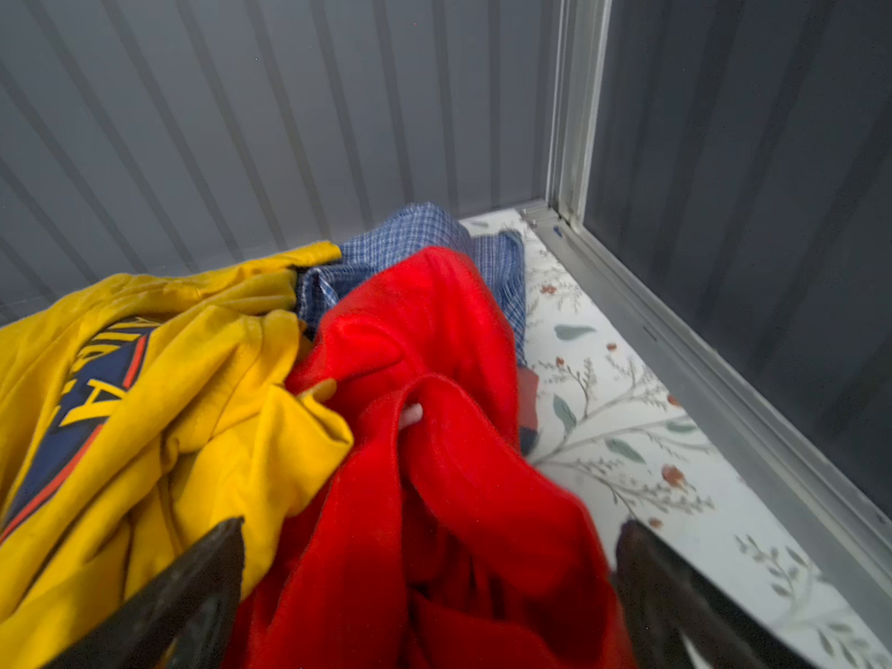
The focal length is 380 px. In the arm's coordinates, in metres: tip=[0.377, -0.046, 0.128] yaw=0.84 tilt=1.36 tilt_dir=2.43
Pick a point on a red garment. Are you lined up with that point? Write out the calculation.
Red garment: pixel (448, 567)
Going straight down, the gripper lands at: (443, 599)
Offset right in the picture: about 0.002 m
Offset up in the picture: about 0.010 m
Picture right, in the arm's axes = (cos(yaw), sin(yaw)) = (cos(0.84), sin(0.84)) = (0.667, 0.745)
Picture up, in the arm's axes = (-sin(yaw), cos(yaw)) = (-0.745, 0.667)
Move = offset right * picture right + offset up * picture up = 0.002 * (0.667, 0.745) + 0.010 * (-0.745, 0.667) = (-0.006, 0.008) m
Target = tip + move = (0.377, -0.046) + (-0.006, 0.008) = (0.371, -0.038) m
Distance to move = sqrt((-0.006)^2 + 0.008^2) = 0.010 m
Lined up (within 0.02 m)? 0.010 < 0.02, so yes
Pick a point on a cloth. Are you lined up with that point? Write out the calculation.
Cloth: pixel (114, 426)
Going straight down, the gripper lands at: (443, 599)
Offset right in the picture: about -0.099 m
Offset up in the picture: about 0.032 m
Picture right, in the arm's axes = (cos(yaw), sin(yaw)) = (cos(0.84), sin(0.84)) = (0.667, 0.745)
Picture up, in the arm's axes = (-sin(yaw), cos(yaw)) = (-0.745, 0.667)
Move = offset right * picture right + offset up * picture up = -0.099 * (0.667, 0.745) + 0.032 * (-0.745, 0.667) = (-0.090, -0.052) m
Target = tip + move = (0.377, -0.046) + (-0.090, -0.052) = (0.287, -0.098) m
Distance to move = sqrt((-0.090)^2 + (-0.052)^2) = 0.104 m
Lined up (within 0.02 m)? 0.104 >= 0.02, so no
